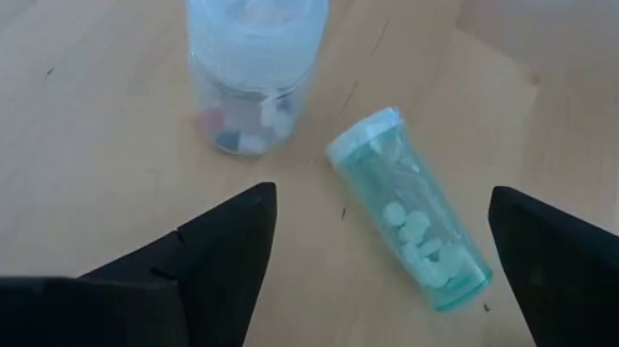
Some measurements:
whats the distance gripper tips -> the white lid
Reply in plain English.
The distance from the fingertips to the white lid is 0.054 meters.
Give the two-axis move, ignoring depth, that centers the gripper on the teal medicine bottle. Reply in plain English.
The horizontal and vertical correction to target the teal medicine bottle is 0.010 meters right and 0.015 meters down.
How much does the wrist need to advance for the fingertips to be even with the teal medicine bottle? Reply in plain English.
Along the gripper's pointing direction, the teal medicine bottle lies ahead of the fingertips by 0.015 meters.
